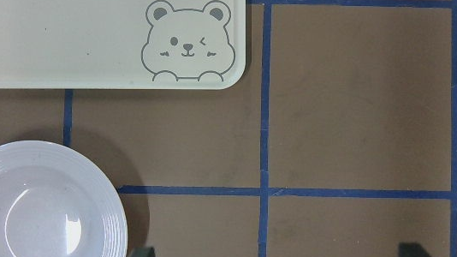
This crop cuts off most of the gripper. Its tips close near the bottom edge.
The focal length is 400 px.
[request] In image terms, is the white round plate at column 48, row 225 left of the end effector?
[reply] Yes.
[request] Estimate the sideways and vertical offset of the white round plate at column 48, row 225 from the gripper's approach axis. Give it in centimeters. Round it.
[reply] Left: 25 centimeters, then down: 12 centimeters.
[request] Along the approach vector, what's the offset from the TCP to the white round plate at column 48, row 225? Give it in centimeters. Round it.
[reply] Approx. 32 centimeters.
